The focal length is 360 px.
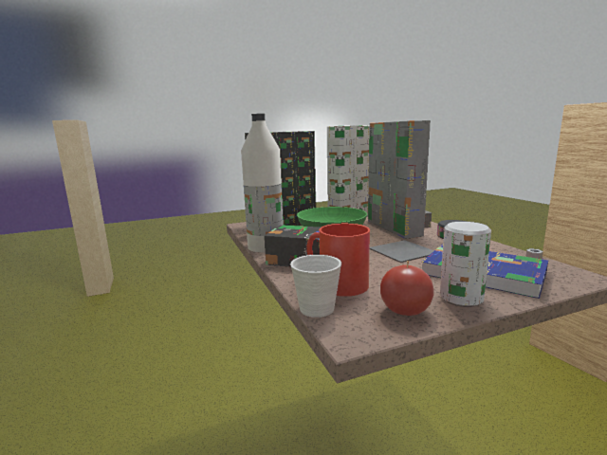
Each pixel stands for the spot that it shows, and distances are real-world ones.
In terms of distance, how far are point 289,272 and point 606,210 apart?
57.55 inches

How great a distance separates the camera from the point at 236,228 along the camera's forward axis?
1065 millimetres

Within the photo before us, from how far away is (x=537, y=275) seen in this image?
0.61 metres

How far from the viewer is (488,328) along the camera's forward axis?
52.5 centimetres

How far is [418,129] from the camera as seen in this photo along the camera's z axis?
0.86 meters

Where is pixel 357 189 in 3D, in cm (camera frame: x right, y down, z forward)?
(16.3, -11.7, 110.8)

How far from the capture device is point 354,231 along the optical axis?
2.180 ft

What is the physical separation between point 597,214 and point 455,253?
1.37 m

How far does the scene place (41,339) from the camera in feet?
6.65

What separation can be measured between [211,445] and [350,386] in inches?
24.08

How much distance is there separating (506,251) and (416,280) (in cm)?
41.0

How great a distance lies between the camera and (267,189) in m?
0.81

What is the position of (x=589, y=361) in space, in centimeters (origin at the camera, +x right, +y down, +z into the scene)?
(126.0, 59.1, 160.6)

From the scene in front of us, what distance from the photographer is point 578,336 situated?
1633 millimetres

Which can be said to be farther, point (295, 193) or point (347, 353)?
point (295, 193)

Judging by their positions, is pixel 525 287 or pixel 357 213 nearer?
pixel 525 287

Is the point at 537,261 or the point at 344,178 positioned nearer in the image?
the point at 537,261
